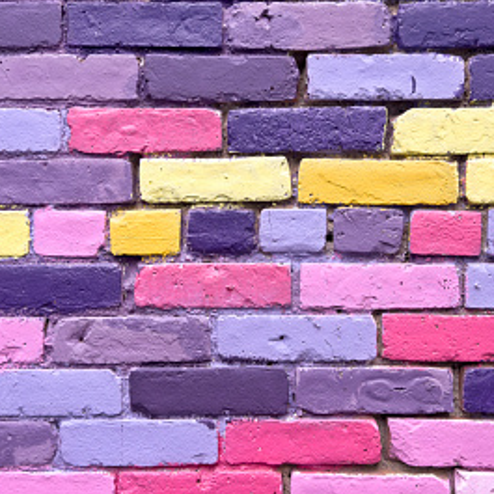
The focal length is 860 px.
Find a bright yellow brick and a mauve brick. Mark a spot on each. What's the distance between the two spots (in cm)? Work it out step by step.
Bright yellow brick: pixel (377, 181), depth: about 113.6 cm
Mauve brick: pixel (209, 392), depth: about 114.2 cm
Gap in the image plane: about 35.8 cm
Depth gap = 114.2 - 113.6 = 0.6 cm
Total distance = sqrt(gap in the image plane^2 + depth gap^2) = sqrt(35.8^2 + 0.6^2) = 35.8 cm
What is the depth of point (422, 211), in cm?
113.6
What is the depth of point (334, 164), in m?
1.14
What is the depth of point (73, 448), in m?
1.15
